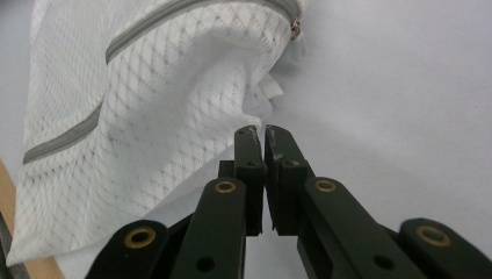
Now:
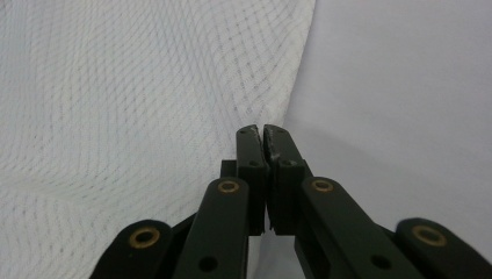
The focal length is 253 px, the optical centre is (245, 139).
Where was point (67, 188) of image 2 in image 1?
out of view
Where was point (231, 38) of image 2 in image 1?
out of view
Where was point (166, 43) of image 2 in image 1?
out of view
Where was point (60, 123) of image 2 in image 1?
out of view
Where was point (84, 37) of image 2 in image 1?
out of view
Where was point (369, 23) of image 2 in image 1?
out of view
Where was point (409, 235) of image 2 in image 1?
on the gripper
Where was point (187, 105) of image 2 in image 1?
out of view
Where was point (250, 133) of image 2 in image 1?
on the gripper
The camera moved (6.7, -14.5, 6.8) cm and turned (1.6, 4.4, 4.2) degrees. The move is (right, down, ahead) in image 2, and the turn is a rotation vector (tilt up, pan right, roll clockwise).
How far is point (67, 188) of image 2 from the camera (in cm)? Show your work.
Same point in image 1: out of view, so can't triangulate
Estimated depth ~ 12.7 cm
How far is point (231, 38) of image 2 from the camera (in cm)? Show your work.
Same point in image 1: out of view, so can't triangulate
Estimated depth ~ 14.0 cm
